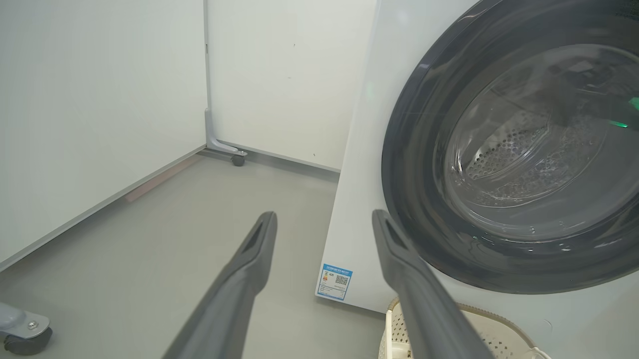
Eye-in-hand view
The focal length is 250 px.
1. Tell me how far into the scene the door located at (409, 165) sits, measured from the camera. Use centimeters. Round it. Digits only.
33
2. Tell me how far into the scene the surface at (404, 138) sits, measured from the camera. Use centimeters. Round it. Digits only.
31
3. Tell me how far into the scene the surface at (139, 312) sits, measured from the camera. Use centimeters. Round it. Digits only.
48
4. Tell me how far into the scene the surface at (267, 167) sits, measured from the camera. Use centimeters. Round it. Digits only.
104
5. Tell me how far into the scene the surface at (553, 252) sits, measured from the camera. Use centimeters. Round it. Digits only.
33
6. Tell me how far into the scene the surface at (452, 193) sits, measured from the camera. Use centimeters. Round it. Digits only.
35
